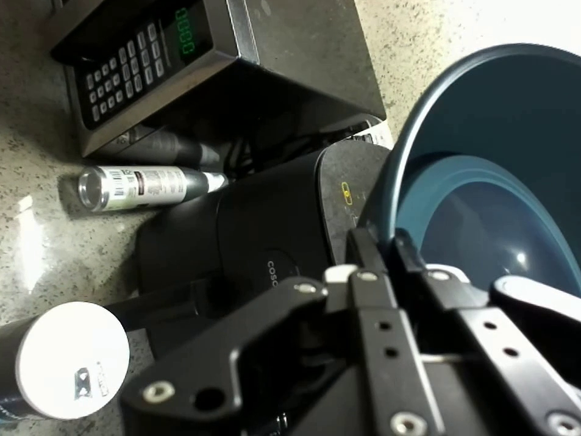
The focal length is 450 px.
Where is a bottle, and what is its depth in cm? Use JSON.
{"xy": [145, 187], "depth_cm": 54.7}
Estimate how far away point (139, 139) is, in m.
0.496
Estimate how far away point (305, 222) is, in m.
0.417
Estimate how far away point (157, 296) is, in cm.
45.1
